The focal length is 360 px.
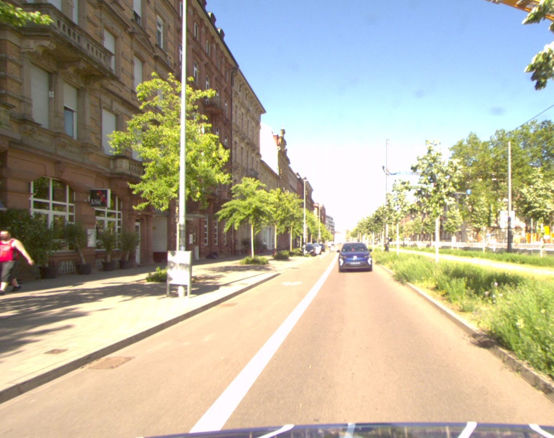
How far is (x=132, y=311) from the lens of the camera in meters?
9.08

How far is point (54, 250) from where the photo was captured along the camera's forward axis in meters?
13.6

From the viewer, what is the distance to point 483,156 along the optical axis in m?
55.3

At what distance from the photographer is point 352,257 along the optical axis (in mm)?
18478

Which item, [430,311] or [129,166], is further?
[129,166]

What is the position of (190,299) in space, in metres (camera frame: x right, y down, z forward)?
(-2.28, 2.31, 10.72)

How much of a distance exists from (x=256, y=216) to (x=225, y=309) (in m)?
17.8

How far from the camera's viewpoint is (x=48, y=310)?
930 centimetres

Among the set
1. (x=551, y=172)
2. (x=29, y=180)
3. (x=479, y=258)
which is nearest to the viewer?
(x=29, y=180)

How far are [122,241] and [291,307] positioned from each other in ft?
40.1

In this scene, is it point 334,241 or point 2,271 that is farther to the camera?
point 334,241

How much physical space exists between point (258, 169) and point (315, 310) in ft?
132

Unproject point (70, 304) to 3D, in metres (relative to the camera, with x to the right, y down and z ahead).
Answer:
(-4.95, 2.18, 10.08)

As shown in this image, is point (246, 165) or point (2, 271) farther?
point (246, 165)

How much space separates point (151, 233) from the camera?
22.2 meters

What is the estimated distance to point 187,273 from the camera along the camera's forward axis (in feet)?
33.3

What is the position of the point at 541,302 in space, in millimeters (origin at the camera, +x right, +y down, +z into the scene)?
(3612, 1131, 4141)

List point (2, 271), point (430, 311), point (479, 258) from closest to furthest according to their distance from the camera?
point (430, 311) → point (2, 271) → point (479, 258)

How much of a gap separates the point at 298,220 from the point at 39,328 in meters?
36.6

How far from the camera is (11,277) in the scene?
1093 cm

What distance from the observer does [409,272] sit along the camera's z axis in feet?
37.4

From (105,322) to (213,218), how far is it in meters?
24.0

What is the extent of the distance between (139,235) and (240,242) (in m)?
19.4
